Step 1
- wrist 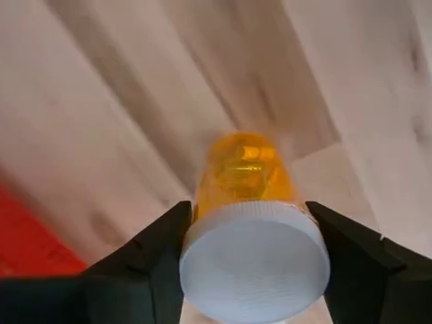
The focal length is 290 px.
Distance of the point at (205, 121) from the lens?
Approximately 14.8 cm
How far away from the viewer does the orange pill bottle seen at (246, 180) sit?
Approximately 9.3 cm
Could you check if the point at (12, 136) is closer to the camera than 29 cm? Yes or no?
Yes
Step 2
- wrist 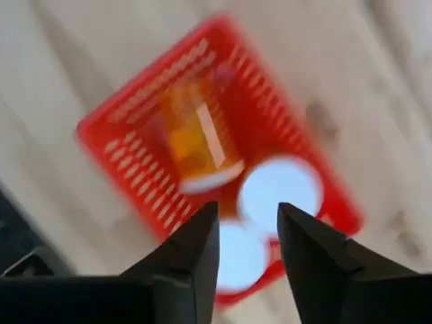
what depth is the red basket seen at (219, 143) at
Approximately 18.4 cm
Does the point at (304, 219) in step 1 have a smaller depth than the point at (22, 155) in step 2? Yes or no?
Yes
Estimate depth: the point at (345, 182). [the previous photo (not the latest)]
Approximately 15.7 cm
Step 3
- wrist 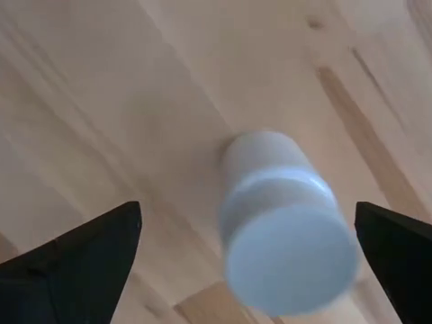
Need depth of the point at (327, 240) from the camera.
Approximately 7.2 cm
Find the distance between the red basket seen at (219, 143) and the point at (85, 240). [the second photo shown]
Approximately 16.1 cm
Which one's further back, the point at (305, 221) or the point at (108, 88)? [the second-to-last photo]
The point at (108, 88)
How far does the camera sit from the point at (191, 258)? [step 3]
Approximately 16.0 cm
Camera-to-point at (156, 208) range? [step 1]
Approximately 17.8 cm
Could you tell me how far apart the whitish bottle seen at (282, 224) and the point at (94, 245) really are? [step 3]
Approximately 4.8 cm
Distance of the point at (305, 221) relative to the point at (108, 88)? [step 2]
Approximately 19.3 cm
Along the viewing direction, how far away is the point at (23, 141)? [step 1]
Approximately 16.3 cm
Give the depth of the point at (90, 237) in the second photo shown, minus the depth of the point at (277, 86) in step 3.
12.8 cm
